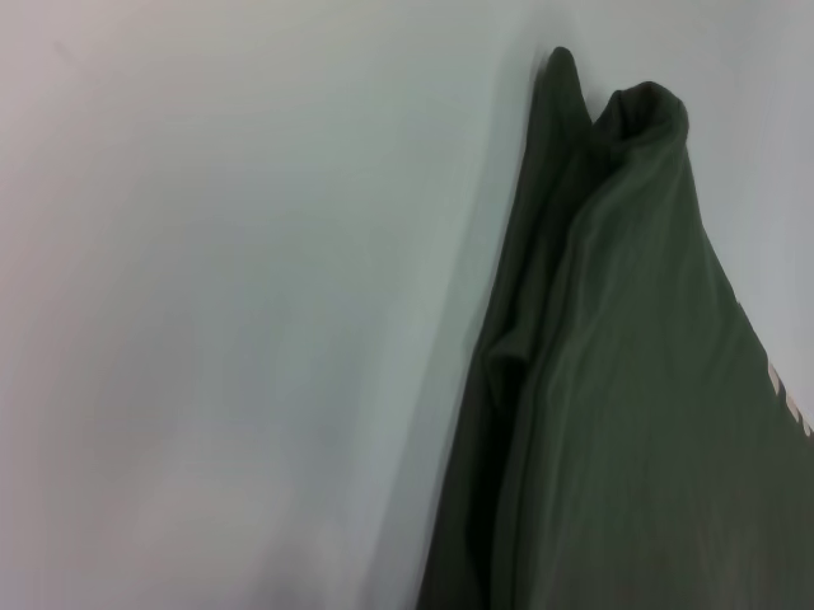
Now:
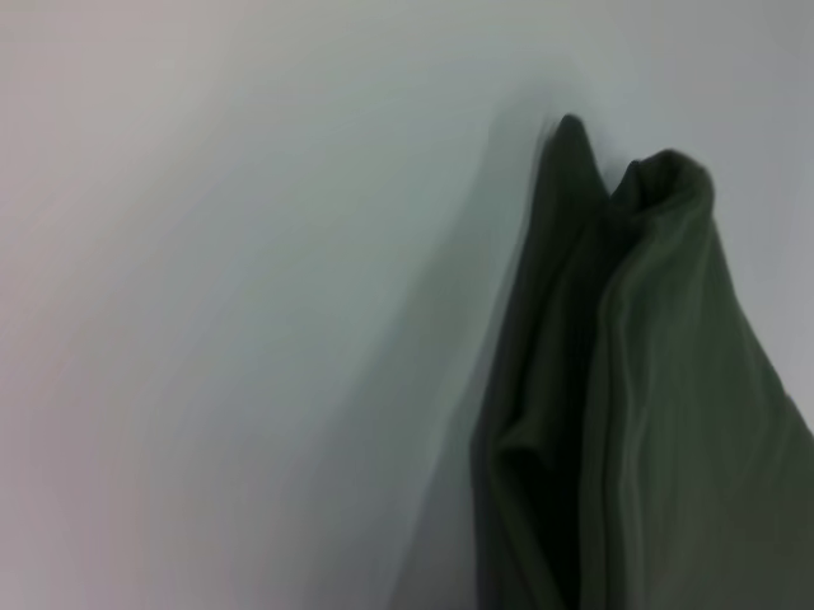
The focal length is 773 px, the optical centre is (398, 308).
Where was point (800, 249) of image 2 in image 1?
[746, 155]
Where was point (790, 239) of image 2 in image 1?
[738, 144]
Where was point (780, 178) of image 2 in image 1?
[732, 85]
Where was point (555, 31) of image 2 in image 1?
out of view
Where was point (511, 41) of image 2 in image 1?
out of view
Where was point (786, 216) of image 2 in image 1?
[736, 122]
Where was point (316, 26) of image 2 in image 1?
out of view
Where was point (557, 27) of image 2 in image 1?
out of view
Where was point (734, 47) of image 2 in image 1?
out of view
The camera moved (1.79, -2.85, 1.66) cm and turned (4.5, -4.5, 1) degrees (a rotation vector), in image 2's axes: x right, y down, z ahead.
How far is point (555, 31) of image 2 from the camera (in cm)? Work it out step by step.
Same point in image 1: out of view, so can't triangulate
Depth by eye: about 29.7 cm
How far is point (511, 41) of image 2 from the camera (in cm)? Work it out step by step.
Same point in image 1: out of view, so can't triangulate
Depth by eye: about 27.3 cm
